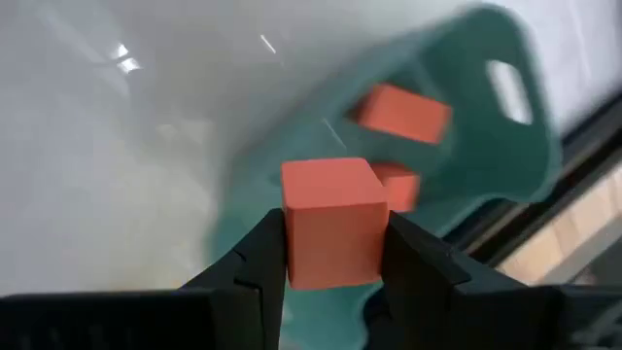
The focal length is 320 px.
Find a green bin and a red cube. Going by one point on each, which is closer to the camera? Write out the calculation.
Green bin: at (486, 127), depth ≈ 22.1 cm
Red cube: at (332, 208), depth ≈ 8.7 cm
Depths: 8.7 < 22.1
Closer: red cube
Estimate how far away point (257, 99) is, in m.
0.20
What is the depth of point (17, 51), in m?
0.16
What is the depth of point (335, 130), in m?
0.23
